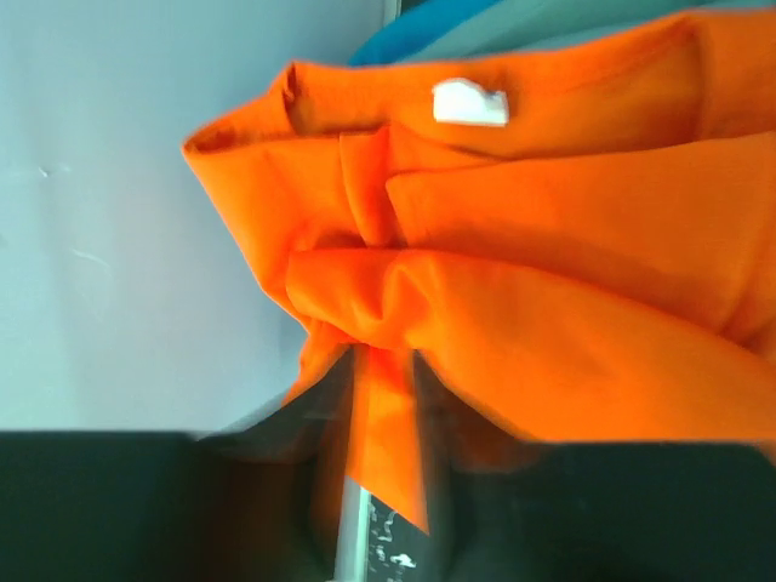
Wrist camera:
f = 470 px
Where would the white label be in the camera's coordinate system (x right, y down, z forward)? Give x, y, z in cm. (2.8, -6.6, 16.1)
